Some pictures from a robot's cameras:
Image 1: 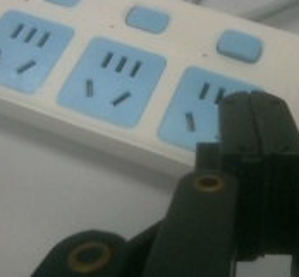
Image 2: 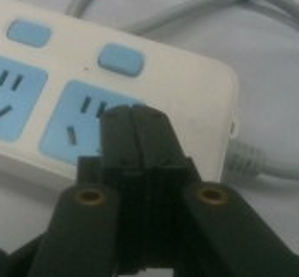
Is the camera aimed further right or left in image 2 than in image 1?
right
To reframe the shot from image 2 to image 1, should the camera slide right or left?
left
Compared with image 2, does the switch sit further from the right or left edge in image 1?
left
